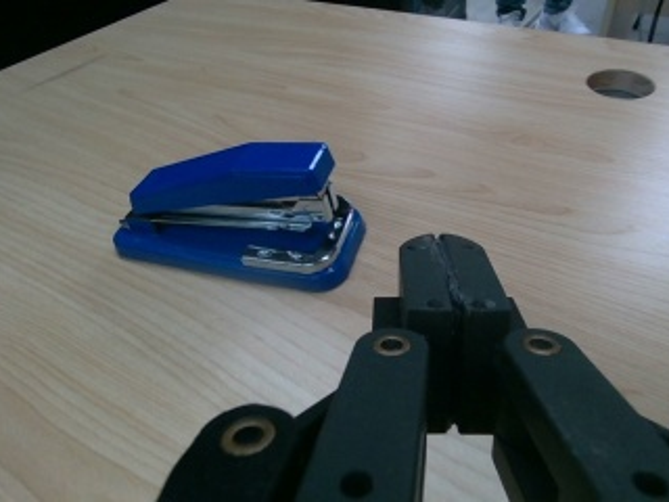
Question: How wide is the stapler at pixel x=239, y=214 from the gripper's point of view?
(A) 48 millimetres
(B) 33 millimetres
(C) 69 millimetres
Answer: C

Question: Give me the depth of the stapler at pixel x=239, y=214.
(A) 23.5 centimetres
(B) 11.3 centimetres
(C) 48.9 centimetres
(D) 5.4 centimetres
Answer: A

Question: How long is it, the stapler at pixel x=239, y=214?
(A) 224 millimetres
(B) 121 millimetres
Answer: B

